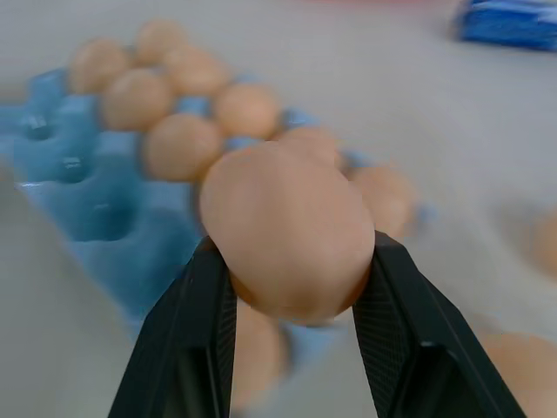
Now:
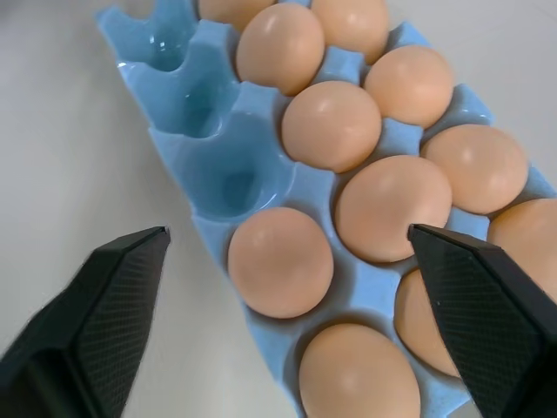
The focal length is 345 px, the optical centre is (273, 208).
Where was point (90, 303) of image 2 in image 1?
on the gripper
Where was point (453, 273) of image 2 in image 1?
on the gripper
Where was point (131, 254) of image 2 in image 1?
on the gripper
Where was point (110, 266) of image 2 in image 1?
on the gripper
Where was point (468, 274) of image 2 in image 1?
on the gripper
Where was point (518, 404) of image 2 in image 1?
on the gripper
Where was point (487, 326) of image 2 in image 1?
on the gripper
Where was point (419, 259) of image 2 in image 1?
on the gripper
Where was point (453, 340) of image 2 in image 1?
on the gripper
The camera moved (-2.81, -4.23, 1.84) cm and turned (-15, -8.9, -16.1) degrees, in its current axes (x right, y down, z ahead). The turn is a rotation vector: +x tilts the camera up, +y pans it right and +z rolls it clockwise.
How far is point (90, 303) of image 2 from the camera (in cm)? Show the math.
Match in image 1: it moves with the camera, so can't triangulate
Depth by eye: about 6.0 cm
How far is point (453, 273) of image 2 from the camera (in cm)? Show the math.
Match in image 1: it moves with the camera, so can't triangulate
Depth by eye: about 7.8 cm
